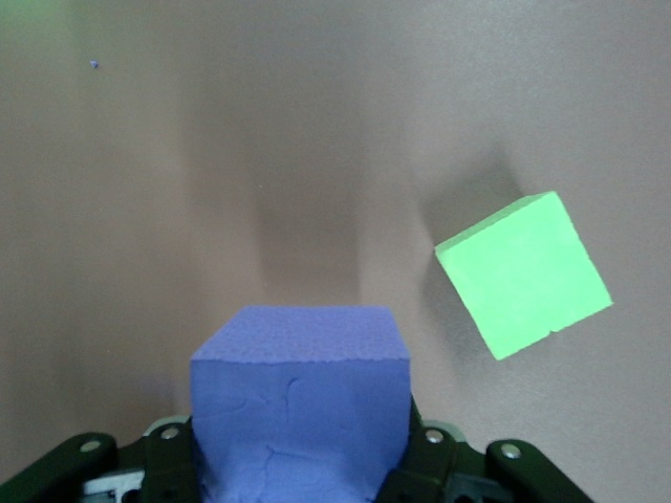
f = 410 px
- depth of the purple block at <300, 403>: 10.7 centimetres
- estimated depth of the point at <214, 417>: 10.9 centimetres
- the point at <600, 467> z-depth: 24.6 centimetres
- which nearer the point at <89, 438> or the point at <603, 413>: the point at <89, 438>
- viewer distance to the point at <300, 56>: 26.0 centimetres
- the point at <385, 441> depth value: 10.9 centimetres
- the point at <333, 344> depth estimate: 12.0 centimetres
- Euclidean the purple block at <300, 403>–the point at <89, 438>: 5.6 centimetres
